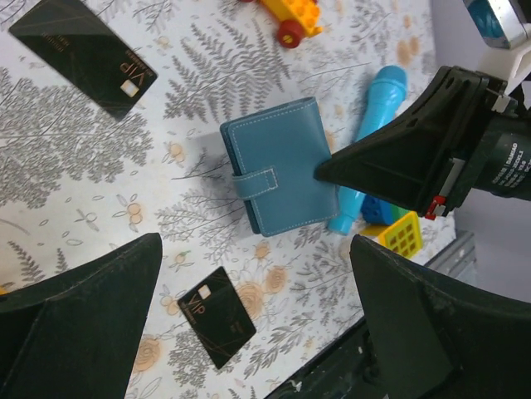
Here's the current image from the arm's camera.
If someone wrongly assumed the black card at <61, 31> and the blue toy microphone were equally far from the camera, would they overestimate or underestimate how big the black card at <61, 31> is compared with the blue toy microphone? overestimate
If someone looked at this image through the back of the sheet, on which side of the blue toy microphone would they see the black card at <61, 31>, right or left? right
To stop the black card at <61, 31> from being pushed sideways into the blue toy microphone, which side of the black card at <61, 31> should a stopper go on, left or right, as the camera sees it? right
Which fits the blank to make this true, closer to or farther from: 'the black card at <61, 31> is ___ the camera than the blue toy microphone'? closer to
